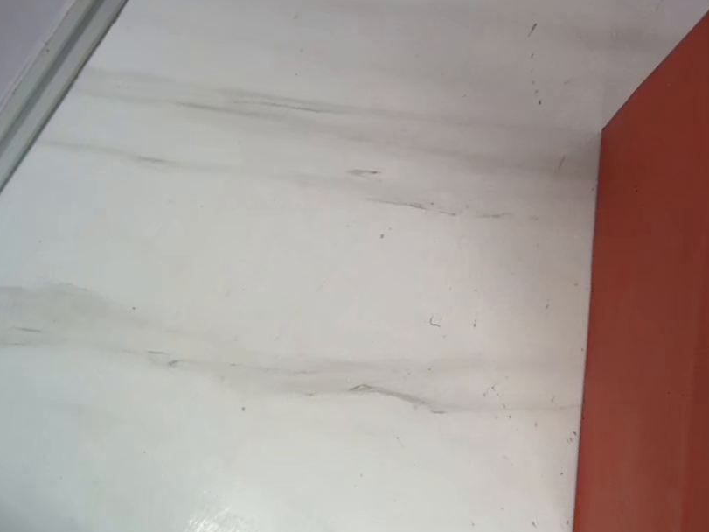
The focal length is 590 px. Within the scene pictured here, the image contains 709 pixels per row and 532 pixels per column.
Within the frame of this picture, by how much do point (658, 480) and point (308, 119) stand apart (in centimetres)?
23.8

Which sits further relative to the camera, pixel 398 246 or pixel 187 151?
pixel 187 151

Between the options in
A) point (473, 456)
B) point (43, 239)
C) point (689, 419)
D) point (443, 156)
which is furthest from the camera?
point (43, 239)

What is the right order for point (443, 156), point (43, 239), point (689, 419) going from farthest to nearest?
point (43, 239) > point (443, 156) > point (689, 419)

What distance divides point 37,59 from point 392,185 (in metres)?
0.220

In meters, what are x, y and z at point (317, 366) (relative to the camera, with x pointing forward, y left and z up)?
(0.314, 0.018, -0.050)

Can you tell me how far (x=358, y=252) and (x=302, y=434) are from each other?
0.095 metres

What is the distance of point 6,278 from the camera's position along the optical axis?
1.119ft

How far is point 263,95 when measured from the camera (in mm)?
335

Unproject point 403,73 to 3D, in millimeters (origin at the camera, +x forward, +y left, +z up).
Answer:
(327, -29, 99)

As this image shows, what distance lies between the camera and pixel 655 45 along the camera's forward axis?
31.2 centimetres

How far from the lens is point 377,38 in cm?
33.1

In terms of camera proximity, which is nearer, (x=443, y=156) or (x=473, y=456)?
(x=473, y=456)

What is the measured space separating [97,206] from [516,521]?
0.275m

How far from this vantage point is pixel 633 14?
1.036ft

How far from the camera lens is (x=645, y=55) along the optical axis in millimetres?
312

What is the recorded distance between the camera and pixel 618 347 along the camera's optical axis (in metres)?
0.251

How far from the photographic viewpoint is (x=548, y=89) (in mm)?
316

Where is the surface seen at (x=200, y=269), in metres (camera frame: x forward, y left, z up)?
(0.328, 0.082, -0.002)

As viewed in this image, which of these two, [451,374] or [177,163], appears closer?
[451,374]

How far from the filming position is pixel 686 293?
0.194m

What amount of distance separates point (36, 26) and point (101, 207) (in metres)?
0.112

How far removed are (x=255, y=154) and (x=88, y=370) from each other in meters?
0.141
